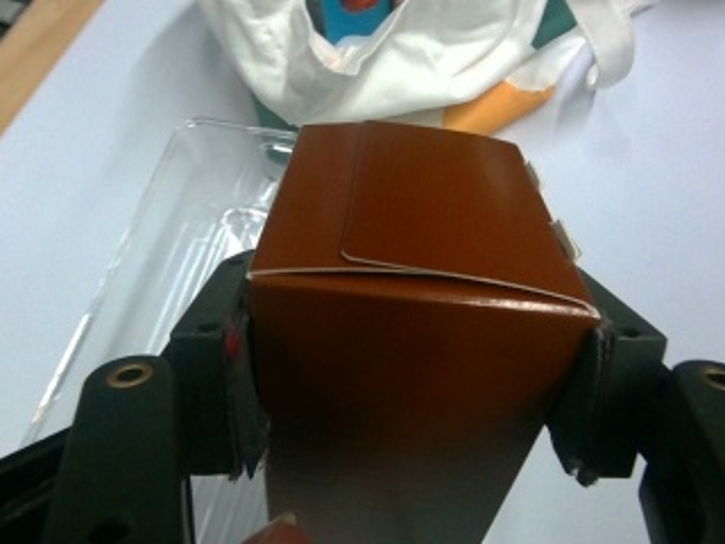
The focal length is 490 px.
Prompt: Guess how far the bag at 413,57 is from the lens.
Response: about 26.5 centimetres

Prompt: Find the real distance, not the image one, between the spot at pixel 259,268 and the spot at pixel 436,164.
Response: about 5.3 centimetres

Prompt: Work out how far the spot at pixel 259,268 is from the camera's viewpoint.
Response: about 7.6 centimetres

